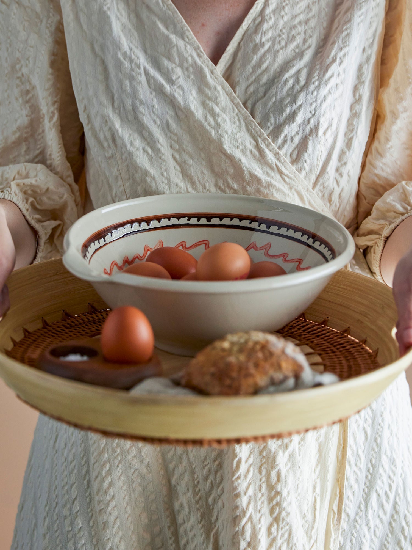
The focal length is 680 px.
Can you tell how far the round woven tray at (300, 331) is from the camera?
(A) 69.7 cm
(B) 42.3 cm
A
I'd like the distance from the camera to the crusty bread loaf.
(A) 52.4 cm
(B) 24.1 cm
A
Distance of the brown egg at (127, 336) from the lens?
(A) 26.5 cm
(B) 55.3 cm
B
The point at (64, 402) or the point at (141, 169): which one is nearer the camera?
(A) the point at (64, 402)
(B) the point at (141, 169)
A
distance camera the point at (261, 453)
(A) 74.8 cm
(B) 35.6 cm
A
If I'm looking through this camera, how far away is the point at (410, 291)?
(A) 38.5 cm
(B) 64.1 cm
B
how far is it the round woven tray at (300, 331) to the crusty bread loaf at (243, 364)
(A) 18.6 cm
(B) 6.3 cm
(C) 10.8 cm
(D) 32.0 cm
A
